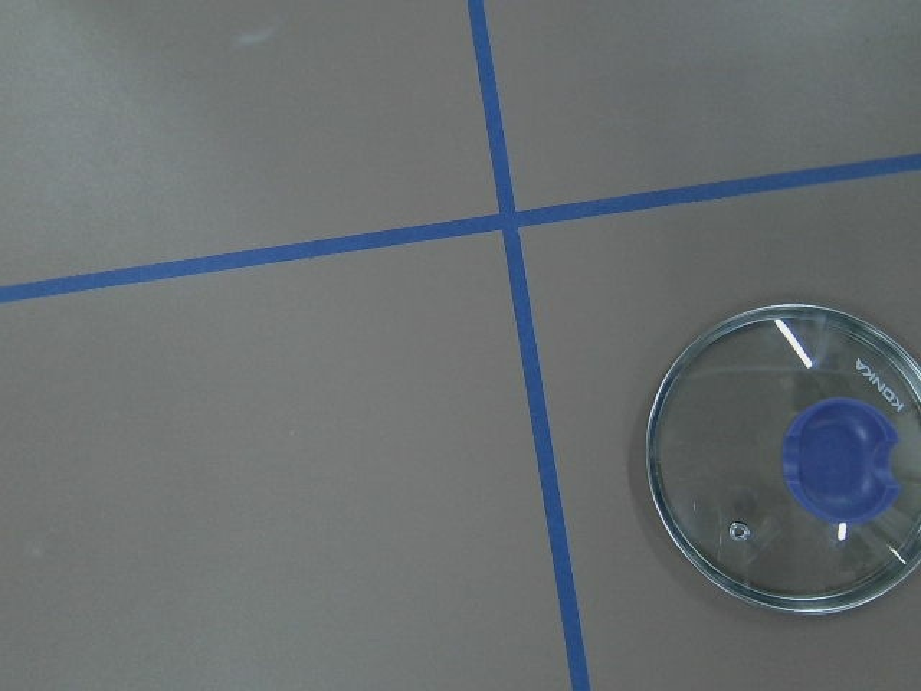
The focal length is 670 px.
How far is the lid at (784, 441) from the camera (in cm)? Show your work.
Physical size: about 17.6 cm
Endpoints: (784, 305), (784, 609)
Size in pixels = 609 - 305 = 304 px
Distance = focal length * physical size / size in pixels = 670 * 17.6 / 304 = 38.8 cm
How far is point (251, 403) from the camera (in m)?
0.408
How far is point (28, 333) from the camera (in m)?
0.416
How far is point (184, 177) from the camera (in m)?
0.423
